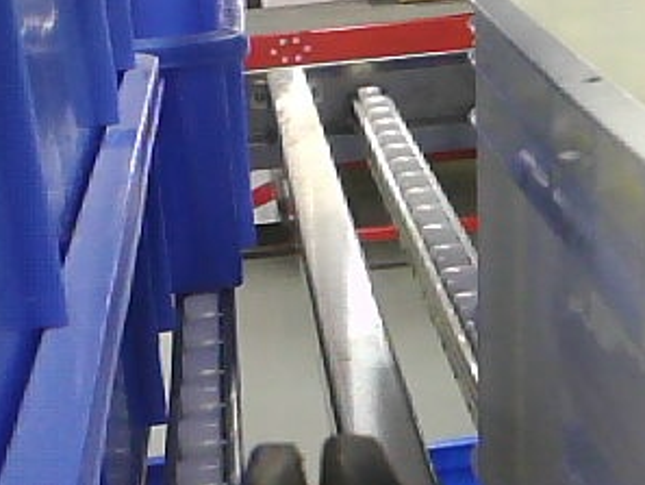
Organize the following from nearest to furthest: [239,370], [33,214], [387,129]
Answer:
[33,214], [239,370], [387,129]

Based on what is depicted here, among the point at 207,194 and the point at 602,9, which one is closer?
the point at 602,9

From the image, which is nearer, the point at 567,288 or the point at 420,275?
the point at 567,288

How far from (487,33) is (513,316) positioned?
103 millimetres

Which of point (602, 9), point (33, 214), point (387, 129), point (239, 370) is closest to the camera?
point (33, 214)

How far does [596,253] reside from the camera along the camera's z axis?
0.283 metres

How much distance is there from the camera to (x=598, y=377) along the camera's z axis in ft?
0.982

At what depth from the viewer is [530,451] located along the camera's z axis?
394 millimetres

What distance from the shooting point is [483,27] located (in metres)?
0.377

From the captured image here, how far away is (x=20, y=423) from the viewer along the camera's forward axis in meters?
0.248

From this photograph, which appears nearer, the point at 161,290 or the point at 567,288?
the point at 567,288

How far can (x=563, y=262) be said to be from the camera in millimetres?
317

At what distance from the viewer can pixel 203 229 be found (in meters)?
0.681

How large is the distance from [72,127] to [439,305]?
0.313 meters

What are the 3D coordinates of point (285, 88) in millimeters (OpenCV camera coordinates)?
(-35, -147, 1027)

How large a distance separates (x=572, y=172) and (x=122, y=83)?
0.312m

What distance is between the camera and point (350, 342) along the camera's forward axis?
570 millimetres

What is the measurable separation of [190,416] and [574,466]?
0.873 feet

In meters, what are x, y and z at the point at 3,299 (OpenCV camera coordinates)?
(-0.081, 0.014, 0.273)

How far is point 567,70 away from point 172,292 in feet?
1.318

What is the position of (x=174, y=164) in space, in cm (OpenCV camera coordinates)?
(-9.1, -4.8, 66.1)

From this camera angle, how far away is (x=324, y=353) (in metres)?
0.571

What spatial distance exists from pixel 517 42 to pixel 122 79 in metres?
0.272
